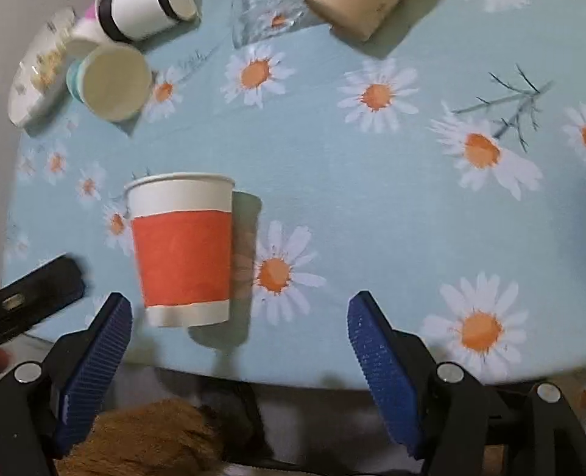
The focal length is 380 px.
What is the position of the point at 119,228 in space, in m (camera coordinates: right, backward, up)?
(-0.159, -0.320, 0.007)

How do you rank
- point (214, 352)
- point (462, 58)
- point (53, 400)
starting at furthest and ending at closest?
point (214, 352) → point (462, 58) → point (53, 400)

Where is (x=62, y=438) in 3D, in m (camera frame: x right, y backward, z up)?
(-0.046, -0.060, -0.045)

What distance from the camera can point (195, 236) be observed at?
8.36 inches

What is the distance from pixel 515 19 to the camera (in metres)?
0.183

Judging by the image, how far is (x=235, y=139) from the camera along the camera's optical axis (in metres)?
0.273

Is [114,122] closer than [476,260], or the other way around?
[476,260]

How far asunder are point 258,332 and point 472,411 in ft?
0.602

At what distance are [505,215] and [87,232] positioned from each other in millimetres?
368

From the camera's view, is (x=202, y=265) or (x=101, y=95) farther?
(x=101, y=95)

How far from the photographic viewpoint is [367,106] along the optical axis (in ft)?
0.748

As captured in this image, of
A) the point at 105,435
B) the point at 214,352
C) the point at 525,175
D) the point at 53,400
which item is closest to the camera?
the point at 53,400

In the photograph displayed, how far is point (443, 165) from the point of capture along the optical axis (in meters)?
0.202

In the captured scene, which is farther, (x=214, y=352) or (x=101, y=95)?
(x=101, y=95)

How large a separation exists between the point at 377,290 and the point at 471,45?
16.5 centimetres

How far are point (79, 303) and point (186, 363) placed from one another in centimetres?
15.9

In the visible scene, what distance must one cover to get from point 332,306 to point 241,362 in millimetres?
75

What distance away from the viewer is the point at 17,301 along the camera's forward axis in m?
0.132

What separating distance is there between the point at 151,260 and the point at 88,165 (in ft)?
0.738

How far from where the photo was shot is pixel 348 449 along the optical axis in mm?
592

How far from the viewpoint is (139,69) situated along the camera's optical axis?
0.313m

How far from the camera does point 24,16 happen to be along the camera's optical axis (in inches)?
26.55

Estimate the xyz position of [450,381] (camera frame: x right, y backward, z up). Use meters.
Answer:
(0.038, -0.079, -0.034)
